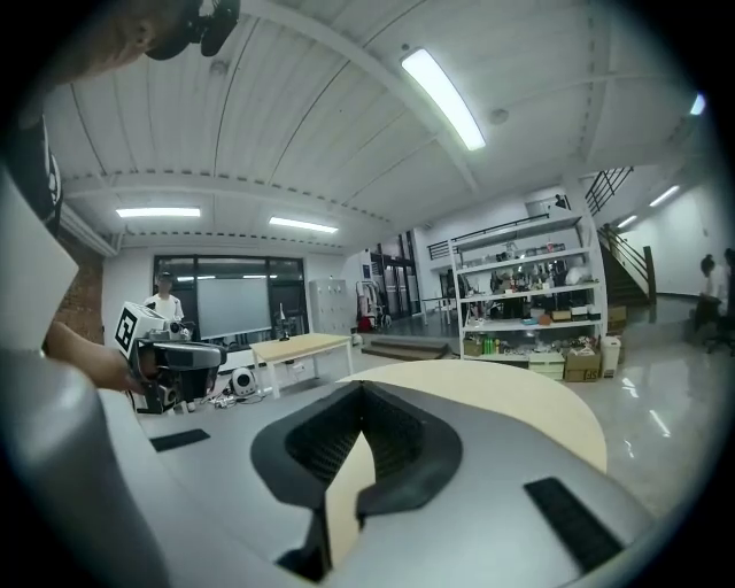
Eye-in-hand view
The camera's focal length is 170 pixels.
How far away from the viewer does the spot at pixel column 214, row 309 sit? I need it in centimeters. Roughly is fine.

325 cm

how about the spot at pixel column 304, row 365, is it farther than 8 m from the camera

Nope

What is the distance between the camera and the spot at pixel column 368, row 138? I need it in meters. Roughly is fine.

1.52 m

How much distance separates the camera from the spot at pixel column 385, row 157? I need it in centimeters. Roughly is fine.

184 cm

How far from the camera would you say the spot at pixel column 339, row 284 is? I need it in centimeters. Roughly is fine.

454 cm

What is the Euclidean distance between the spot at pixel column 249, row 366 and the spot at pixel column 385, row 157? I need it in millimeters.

4722 mm

